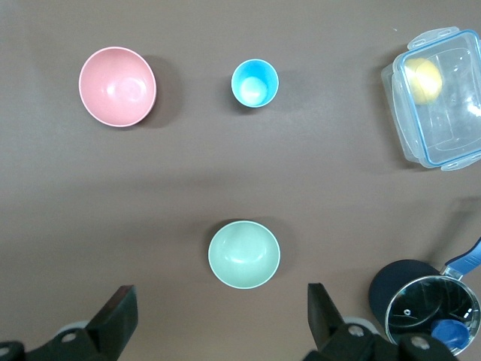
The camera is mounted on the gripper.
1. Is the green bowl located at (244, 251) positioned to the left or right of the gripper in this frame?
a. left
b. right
b. right
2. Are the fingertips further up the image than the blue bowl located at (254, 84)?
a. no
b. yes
a. no
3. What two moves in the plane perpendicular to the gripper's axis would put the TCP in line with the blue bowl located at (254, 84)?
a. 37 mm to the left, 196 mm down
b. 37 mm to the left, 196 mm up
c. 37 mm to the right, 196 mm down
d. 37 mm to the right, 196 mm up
d. 37 mm to the right, 196 mm up
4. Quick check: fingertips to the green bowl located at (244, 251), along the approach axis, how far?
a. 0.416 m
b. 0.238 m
a. 0.416 m
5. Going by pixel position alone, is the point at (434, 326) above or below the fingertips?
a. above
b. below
b. below
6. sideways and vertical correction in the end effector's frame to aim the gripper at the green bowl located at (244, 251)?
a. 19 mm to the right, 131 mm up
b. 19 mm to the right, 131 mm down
b. 19 mm to the right, 131 mm down
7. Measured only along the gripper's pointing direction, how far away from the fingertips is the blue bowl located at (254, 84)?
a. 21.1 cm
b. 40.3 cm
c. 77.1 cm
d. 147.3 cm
b. 40.3 cm
